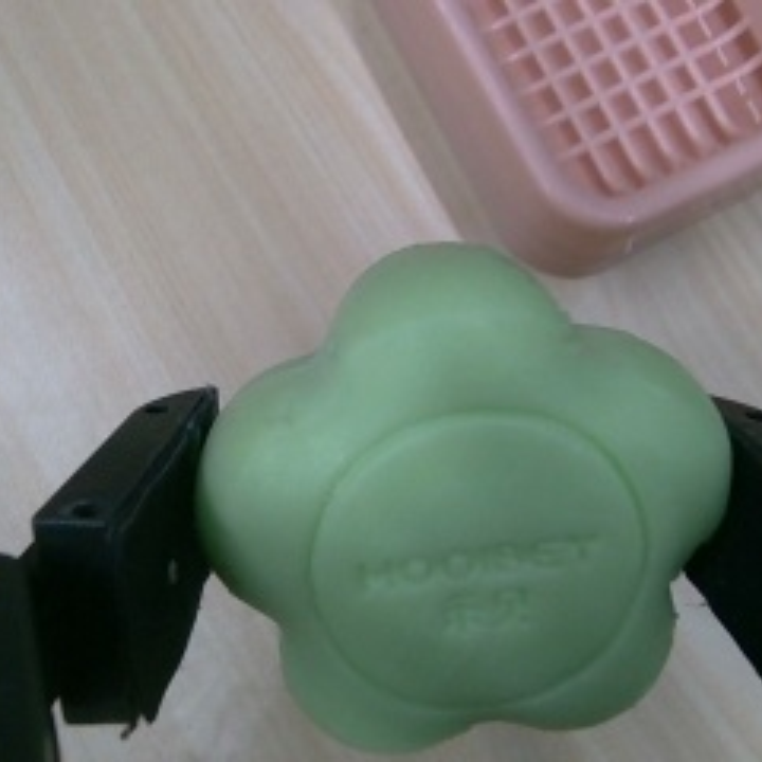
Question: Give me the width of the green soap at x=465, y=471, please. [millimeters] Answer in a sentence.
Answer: Side to side, the width of the green soap at x=465, y=471 is about 56 mm.

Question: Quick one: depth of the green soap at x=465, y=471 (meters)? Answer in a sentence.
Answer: Relative to the camera, the green soap at x=465, y=471 sits at a depth of 0.068 m.

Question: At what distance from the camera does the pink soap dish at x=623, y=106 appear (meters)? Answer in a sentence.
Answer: The pink soap dish at x=623, y=106 is at a depth of 0.179 m.

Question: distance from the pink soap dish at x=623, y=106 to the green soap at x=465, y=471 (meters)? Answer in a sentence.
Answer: The green soap at x=465, y=471 lies at a distance from the pink soap dish at x=623, y=106 of about 0.147 m.

